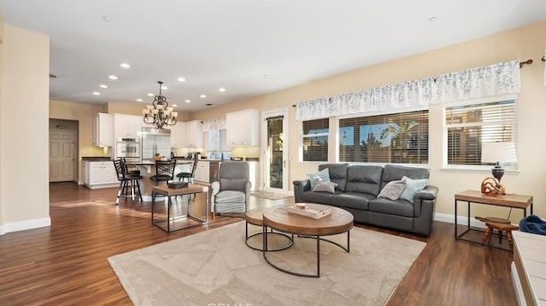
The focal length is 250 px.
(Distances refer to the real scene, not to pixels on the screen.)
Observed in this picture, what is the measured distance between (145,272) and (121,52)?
3753 mm

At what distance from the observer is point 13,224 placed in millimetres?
3433

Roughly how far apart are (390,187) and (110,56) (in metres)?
5.28

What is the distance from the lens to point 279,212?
2.88 metres

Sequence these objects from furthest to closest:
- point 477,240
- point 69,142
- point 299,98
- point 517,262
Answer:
point 69,142, point 299,98, point 477,240, point 517,262

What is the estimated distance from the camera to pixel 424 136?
441 centimetres

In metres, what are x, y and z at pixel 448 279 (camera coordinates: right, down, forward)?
(1.58, 1.14, 2.25)

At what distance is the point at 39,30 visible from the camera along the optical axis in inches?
141

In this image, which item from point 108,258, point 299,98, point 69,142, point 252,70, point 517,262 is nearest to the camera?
point 517,262

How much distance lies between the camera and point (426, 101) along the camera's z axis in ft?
14.0

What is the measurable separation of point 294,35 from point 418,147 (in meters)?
2.91

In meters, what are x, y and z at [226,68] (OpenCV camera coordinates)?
(-0.94, -1.72, 5.11)

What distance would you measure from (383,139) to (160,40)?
4.30 m

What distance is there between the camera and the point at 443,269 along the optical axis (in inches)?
95.9

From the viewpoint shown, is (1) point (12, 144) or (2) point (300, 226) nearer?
(2) point (300, 226)

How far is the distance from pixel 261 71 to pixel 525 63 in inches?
162

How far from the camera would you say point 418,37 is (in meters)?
3.75

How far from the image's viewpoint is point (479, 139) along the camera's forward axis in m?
3.87

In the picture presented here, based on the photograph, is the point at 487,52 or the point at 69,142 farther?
the point at 69,142

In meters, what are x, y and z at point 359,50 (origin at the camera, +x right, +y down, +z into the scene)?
(1.46, -1.72, 4.23)

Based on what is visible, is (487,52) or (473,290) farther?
(487,52)

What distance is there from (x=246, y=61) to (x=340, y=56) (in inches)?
67.9

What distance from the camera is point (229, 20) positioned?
10.7 feet
